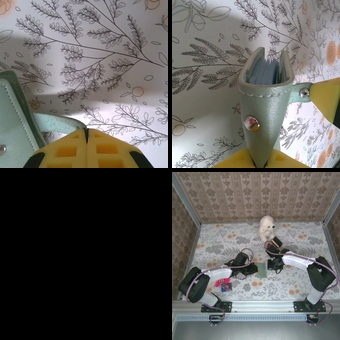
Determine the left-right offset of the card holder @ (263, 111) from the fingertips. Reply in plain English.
With respect to the gripper tips, the lateral displacement of the card holder @ (263, 111) is 1mm to the right.
